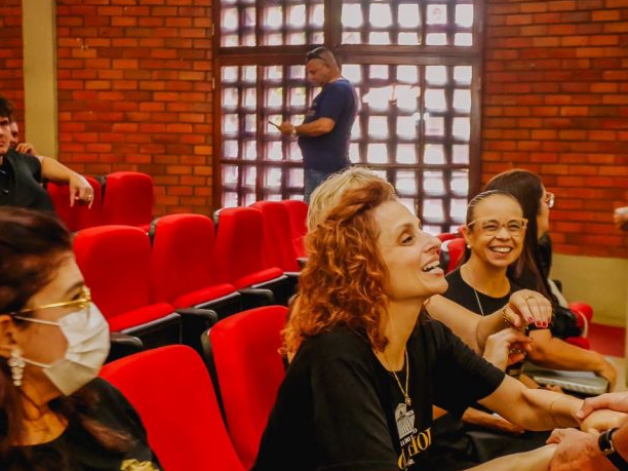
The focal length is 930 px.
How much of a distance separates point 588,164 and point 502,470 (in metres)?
5.54

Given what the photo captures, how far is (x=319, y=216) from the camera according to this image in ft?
6.76

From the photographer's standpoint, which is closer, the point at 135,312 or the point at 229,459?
the point at 229,459

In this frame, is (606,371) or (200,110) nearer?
(606,371)

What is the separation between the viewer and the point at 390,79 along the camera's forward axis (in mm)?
7631

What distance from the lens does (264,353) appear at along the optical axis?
2.32 metres

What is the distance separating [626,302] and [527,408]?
16.3 feet

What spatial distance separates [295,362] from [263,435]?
0.52ft

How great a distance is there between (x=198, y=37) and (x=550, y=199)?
17.5 ft

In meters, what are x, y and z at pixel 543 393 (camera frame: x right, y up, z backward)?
(0.56, -0.38, -2.22)

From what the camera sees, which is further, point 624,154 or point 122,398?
point 624,154

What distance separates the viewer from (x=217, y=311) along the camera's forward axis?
3.69 meters

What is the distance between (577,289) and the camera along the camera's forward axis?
6.97 meters

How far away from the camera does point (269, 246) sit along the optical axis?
17.0 ft

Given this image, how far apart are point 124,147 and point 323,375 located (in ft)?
23.2

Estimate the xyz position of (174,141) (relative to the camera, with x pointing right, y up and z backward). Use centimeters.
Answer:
(-122, 83, -842)

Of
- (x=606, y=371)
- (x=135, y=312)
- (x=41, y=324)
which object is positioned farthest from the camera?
(x=135, y=312)

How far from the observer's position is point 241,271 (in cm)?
466

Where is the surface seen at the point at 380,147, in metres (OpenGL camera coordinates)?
(0.55, 0.73, -7.75)

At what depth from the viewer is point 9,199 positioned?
4.69 meters

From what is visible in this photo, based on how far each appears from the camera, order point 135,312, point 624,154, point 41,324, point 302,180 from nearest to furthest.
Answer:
point 41,324 → point 135,312 → point 624,154 → point 302,180

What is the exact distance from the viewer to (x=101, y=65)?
8.59 metres

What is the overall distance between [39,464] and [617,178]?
6.06 m
